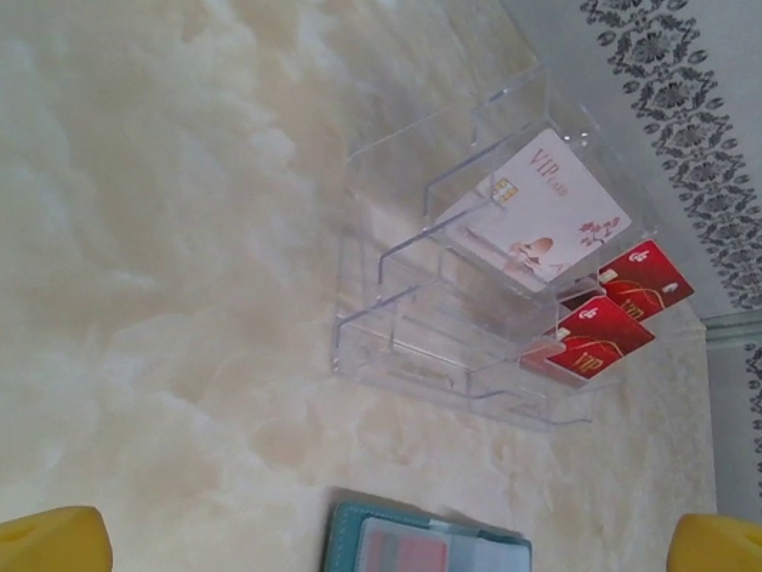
Sideways adjustment for the pale card at 543,216 in centimetres? 6.4 cm to the right
Determine, in the wrist camera frame, whether the TCP must shift up or down to point straight at the pale card at 543,216. up
What's the remaining forward stroke to the pale card at 543,216 in centimetres? ~15.9 cm
